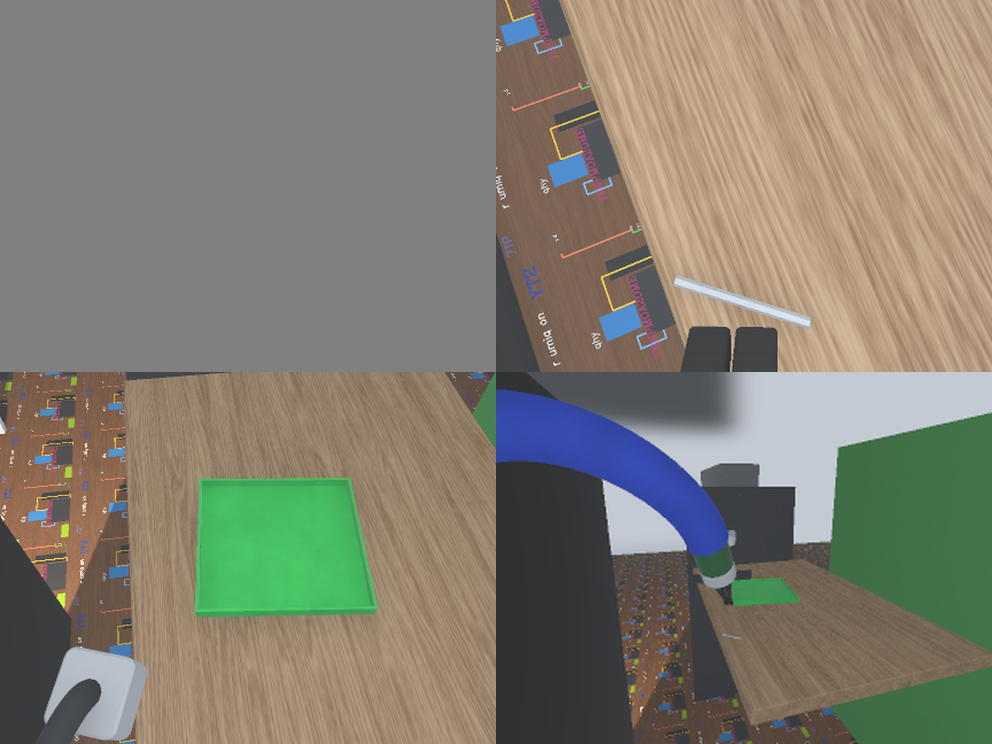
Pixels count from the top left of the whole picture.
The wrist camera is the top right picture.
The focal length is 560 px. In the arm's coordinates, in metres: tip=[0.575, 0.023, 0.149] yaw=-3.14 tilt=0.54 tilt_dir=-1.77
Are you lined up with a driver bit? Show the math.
Driver bit: pixel (742, 301)
Spot straight below the gripper: (723, 297)
Gap right in the image ≈ 0.006 m
Gap up in the image ≈ -0.002 m
Image right, in the arm's axes = (cos(yaw), sin(yaw)) = (cos(-3.14), sin(-3.14)) = (-1.000, -0.002)
Image up, in the arm's axes = (-sin(yaw), cos(yaw)) = (0.002, -1.000)
Move = gap right × image right + gap up × image up = 0.006 × (-1.000, -0.002) + (-0.002) × (0.002, -1.000) = (-0.006, 0.002) m
Goal = tip + move = (0.575, 0.023) + (-0.006, 0.002) = (0.569, 0.025) m
Length of the move = √((-0.006)² + 0.002²) = 0.006 m
Lined up (within 0.02 m)? 0.006 < 0.02, so yes
